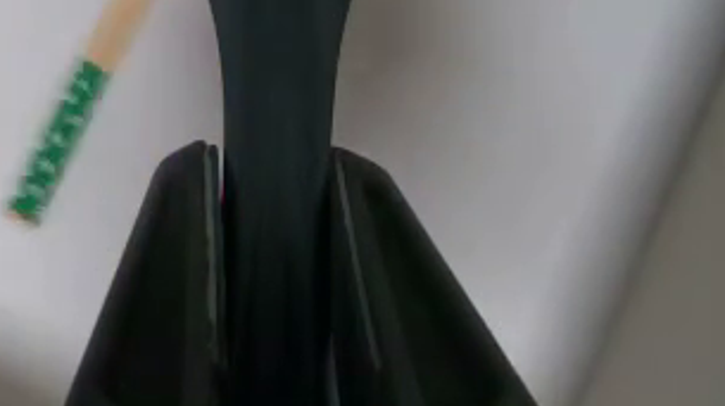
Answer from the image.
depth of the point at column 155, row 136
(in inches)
12.6 inches.
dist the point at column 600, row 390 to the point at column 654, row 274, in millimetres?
Roughly 49 millimetres in a straight line.
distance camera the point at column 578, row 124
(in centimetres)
34.0 centimetres from the camera.
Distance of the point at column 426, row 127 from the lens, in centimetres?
It's roughly 33.6 centimetres from the lens.
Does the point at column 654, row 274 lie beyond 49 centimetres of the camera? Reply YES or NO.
NO
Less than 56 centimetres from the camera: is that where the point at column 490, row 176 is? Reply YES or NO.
YES
